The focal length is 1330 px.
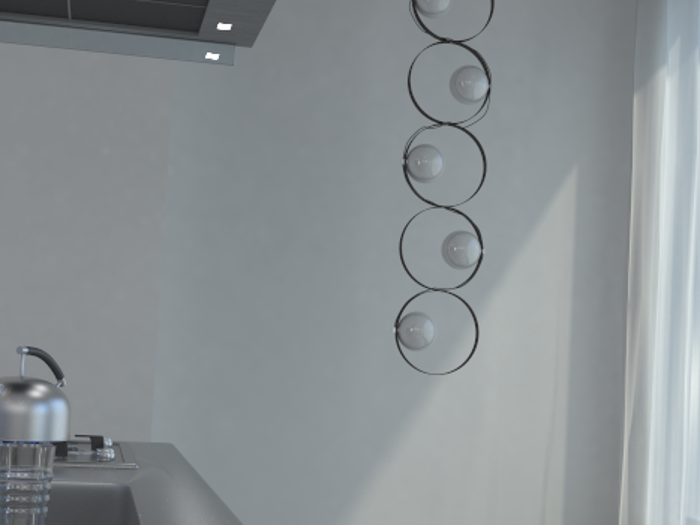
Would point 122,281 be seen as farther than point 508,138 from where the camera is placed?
No

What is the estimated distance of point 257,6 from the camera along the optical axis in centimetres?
334

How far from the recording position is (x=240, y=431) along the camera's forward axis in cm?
583

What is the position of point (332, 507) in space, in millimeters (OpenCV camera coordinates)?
(-78, 1085, 5880)

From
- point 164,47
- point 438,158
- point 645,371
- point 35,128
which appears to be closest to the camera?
point 164,47

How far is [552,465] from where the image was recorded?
6.08 metres

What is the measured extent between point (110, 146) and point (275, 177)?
1129mm

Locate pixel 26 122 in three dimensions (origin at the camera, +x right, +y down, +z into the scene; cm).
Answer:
(-117, -51, 490)

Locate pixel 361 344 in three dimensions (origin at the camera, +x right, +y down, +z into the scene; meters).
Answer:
(0.06, 0.37, 5.95)

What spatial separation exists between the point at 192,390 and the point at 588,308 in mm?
1864

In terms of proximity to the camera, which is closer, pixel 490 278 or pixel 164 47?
pixel 164 47

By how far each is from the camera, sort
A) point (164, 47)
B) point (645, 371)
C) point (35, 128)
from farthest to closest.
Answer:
1. point (645, 371)
2. point (35, 128)
3. point (164, 47)

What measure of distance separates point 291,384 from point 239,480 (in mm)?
474

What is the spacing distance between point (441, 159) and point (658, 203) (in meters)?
1.10

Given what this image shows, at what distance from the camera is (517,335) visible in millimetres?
6094

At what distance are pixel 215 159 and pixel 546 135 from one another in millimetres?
1544

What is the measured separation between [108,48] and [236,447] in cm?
256

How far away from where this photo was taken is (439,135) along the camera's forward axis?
6087 mm

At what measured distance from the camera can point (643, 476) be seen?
5.75 m

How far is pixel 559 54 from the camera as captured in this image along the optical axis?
20.4ft

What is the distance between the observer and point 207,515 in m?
2.03

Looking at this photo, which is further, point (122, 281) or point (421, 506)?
point (421, 506)

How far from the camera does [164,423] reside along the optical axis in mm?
5767
